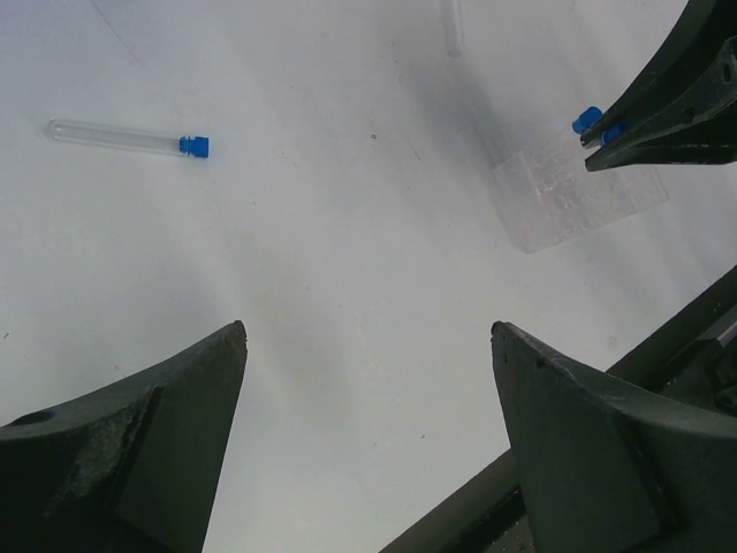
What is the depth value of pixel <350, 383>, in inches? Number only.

11.5

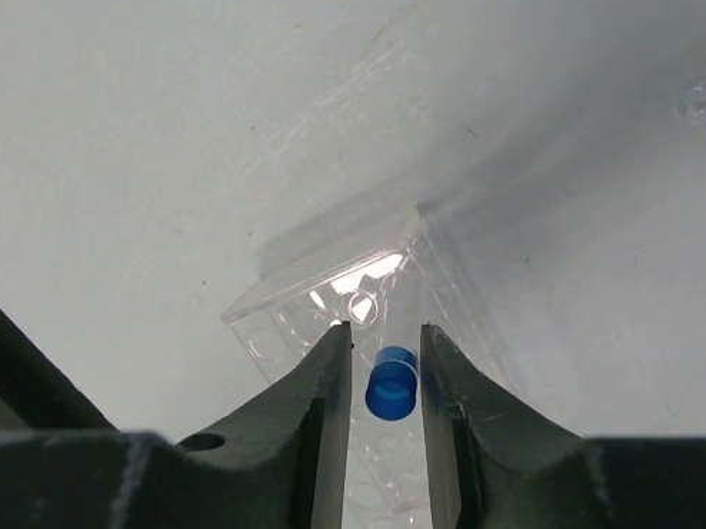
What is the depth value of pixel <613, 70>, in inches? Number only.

6.9

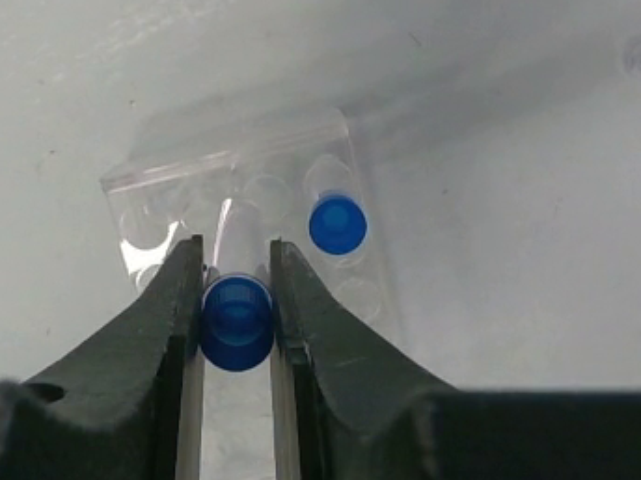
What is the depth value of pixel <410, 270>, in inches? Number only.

10.2

